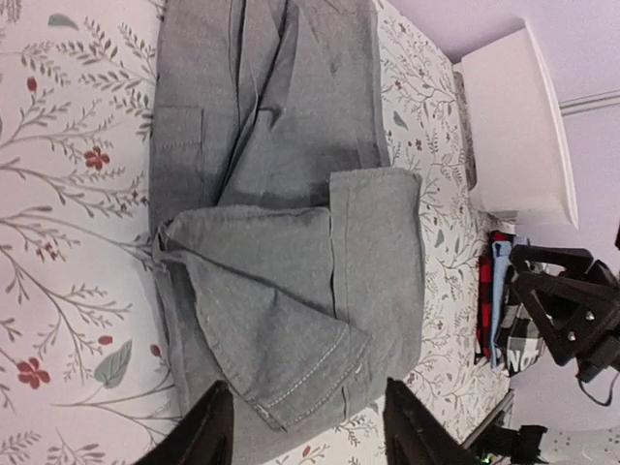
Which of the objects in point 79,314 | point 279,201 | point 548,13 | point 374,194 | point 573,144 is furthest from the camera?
point 573,144

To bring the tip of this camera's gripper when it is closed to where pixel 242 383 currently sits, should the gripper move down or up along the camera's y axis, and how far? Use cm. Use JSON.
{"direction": "down", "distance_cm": 3.9}

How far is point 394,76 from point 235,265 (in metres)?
0.33

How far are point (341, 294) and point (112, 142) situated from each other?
184mm

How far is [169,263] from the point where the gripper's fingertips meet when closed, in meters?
0.10

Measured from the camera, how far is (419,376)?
14.12 inches

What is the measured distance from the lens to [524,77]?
1.333ft

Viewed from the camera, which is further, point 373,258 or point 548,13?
point 548,13

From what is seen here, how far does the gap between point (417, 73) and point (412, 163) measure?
15.5 centimetres

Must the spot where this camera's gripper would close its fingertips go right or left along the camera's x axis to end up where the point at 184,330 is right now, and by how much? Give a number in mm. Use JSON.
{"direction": "left", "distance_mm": 68}

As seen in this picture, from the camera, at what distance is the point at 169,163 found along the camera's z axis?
0.605ft

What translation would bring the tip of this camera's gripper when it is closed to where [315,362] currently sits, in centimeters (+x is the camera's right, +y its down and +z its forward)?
(0.5, 2.9, 9.5)

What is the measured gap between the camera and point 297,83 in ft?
0.74

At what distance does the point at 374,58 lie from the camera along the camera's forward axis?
0.30 m

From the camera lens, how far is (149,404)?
16.5 cm

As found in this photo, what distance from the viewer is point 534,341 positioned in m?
0.47

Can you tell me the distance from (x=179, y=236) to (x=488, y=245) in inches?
22.04

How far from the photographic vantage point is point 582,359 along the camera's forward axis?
174 millimetres

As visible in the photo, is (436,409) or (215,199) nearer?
(215,199)

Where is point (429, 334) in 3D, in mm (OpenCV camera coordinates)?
(152, 132, 377)

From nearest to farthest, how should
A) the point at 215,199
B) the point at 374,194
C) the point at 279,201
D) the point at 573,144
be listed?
the point at 215,199 → the point at 279,201 → the point at 374,194 → the point at 573,144

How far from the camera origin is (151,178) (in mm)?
181

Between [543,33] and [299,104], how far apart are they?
0.55 meters

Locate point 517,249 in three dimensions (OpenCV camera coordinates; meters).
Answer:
(0.169, 0.017, 0.229)

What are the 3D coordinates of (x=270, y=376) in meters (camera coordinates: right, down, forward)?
(-0.021, 0.087, 0.180)

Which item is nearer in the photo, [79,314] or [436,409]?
[79,314]

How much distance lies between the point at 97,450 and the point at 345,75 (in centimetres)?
34.5
